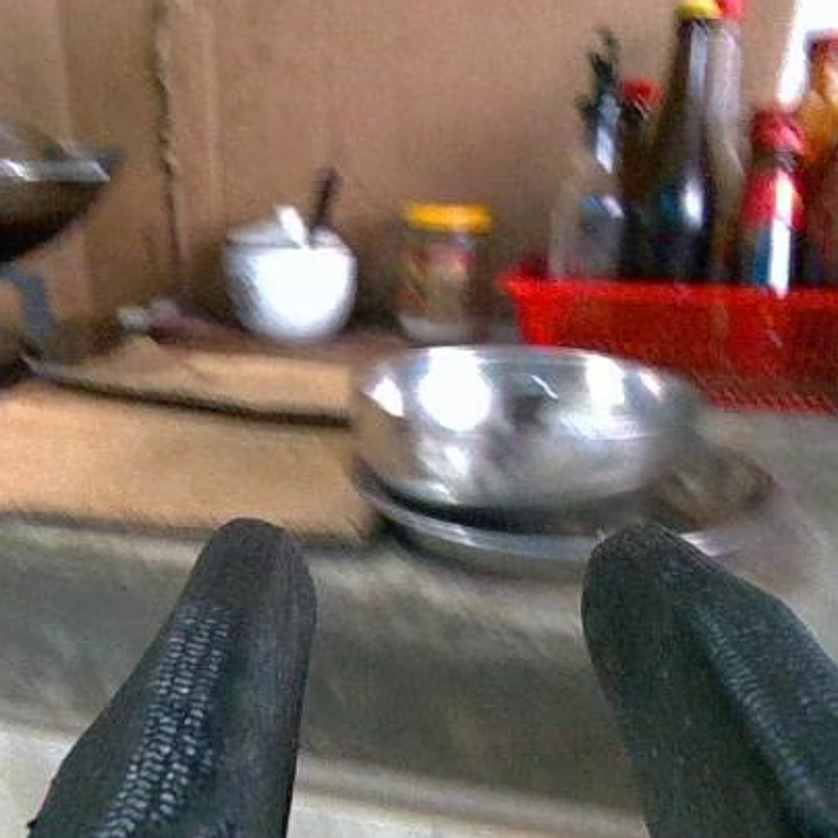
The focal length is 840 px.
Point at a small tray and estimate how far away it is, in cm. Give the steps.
Location: (718, 500)
Opposite edges: (396, 525), (777, 502)
Size in the image = √((777 - 396)² + (525 - 502)²) = 382 px
Actual size ≈ 15.8 cm
Depth = focal length · actual size / size in the image = 840 · 15.8 / 382 = 34.7 cm
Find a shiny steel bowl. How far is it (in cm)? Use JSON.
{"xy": [612, 438], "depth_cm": 30.2}
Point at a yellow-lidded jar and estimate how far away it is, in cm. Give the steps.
Location: (447, 237)
Opposite edges: (400, 272), (481, 276)
Size in the image = √((481 - 400)² + (276 - 272)²) = 81 px
Actual size ≈ 7.0 cm
Depth = focal length · actual size / size in the image = 840 · 7.0 / 81 = 72.6 cm
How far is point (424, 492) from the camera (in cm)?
32.7
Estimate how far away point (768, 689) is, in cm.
6.5
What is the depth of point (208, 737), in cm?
6.1
